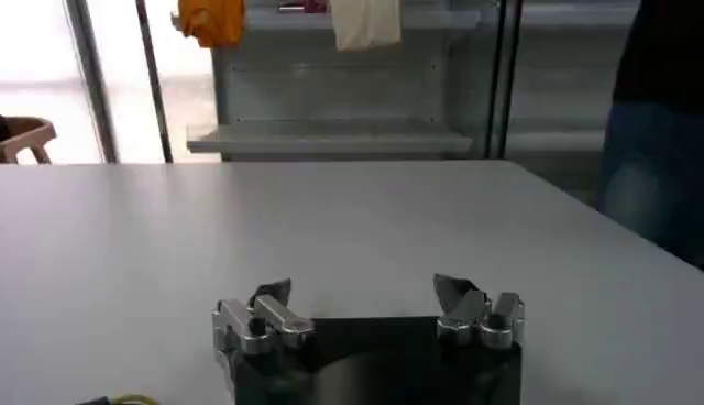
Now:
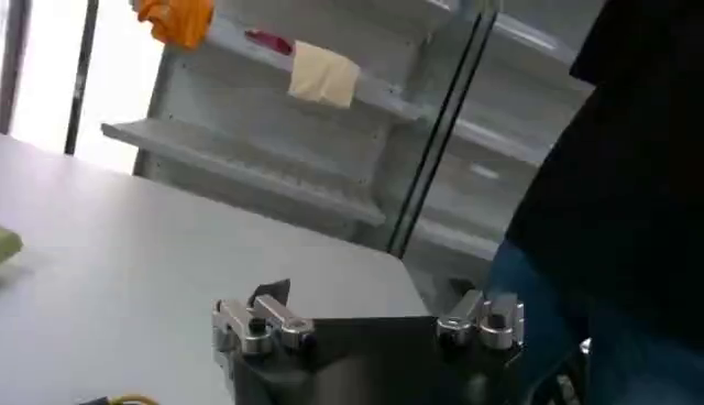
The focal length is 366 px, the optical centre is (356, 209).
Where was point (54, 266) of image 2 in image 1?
[206, 233]
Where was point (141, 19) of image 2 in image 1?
[186, 35]
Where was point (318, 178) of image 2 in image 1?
[390, 127]
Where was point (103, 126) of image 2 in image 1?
[188, 144]
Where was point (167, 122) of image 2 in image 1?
[237, 124]
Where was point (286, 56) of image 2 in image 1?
[323, 14]
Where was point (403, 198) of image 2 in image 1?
[485, 117]
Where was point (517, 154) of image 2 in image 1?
[602, 19]
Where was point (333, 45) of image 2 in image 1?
out of view
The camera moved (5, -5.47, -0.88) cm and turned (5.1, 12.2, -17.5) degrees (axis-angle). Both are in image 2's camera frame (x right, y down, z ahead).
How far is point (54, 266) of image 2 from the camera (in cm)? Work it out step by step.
Match in image 1: (206, 233)
Lens distortion: small
Corrected for the turn = (206, 233) rotated by (-5.1, -12.2, 17.5) degrees = (99, 205)
Disparity in y = 205 - 266 = -61 px
Pixels from centre = 205 - 209 = -4 px
Depth = (focal length × move down - pixels from centre × move ahead) / disparity = (366 × (-5.47) - (-4) × (-0.88)) / (-61) = (-2002.02 - 3.52) / (-61) = -2005.54 / (-61) = 32.9 cm
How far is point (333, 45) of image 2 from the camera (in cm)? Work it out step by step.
Match in image 1: out of view, so can't triangulate
Depth ≈ 143.7 cm
